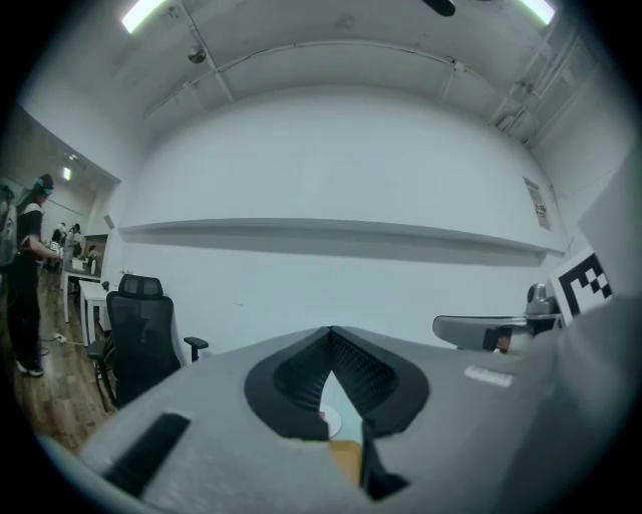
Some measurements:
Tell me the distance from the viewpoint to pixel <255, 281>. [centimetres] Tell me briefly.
The z-distance from the camera to pixel <255, 281> is 86.8 centimetres.

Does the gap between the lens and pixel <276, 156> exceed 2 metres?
no

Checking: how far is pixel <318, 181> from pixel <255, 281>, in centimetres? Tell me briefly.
Pixel <318, 181> and pixel <255, 281> sit about 69.7 centimetres from each other.

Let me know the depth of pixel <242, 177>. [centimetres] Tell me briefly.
The estimated depth of pixel <242, 177> from the camera is 84.7 centimetres.

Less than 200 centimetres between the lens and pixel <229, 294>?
yes

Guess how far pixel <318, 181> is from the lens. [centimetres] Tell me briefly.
From the lens, pixel <318, 181> is about 79.6 centimetres away.

